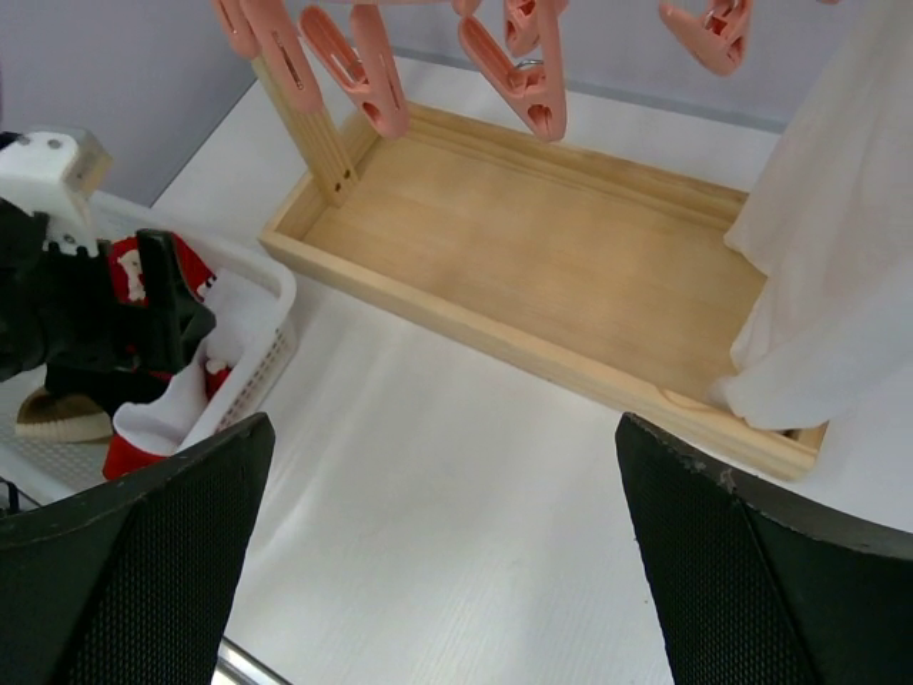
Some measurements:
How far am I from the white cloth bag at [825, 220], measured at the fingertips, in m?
0.366 metres

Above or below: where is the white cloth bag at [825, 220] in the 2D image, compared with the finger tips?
above

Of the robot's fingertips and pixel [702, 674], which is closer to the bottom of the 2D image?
pixel [702, 674]

